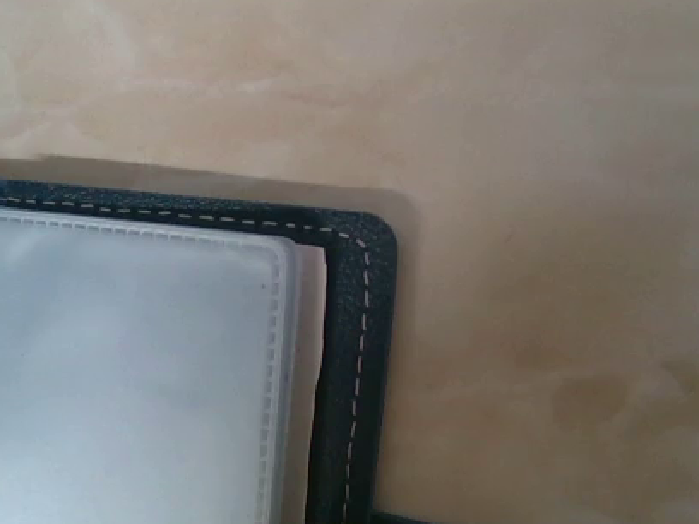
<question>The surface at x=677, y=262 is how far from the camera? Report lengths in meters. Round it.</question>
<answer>0.08 m.</answer>
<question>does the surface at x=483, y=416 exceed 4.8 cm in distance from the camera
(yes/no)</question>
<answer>Yes.</answer>
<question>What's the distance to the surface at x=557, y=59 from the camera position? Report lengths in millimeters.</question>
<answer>85 mm.</answer>
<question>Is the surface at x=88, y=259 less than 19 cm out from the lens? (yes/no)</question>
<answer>Yes.</answer>
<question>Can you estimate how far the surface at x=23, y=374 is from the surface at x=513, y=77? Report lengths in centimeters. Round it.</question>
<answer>8 cm.</answer>
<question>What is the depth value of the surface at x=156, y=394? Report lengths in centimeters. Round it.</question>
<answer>9 cm.</answer>
